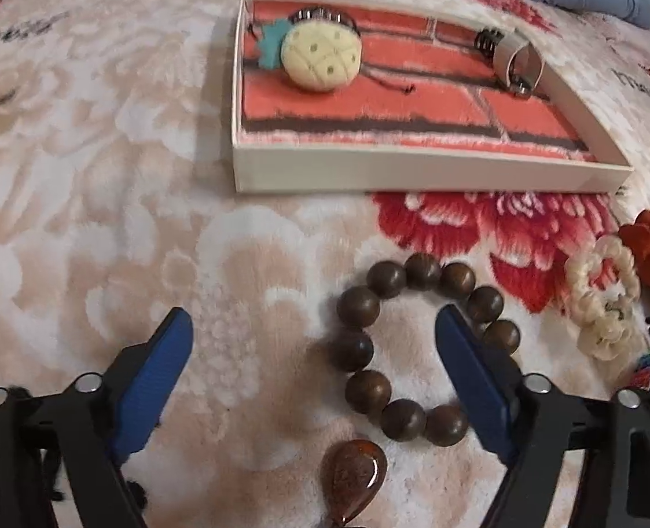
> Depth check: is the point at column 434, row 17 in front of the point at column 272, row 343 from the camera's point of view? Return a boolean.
False
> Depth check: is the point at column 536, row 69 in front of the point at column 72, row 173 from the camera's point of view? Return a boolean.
False
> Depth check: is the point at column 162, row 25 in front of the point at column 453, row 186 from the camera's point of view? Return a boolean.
False
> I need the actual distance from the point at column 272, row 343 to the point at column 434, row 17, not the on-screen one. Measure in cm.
37.1
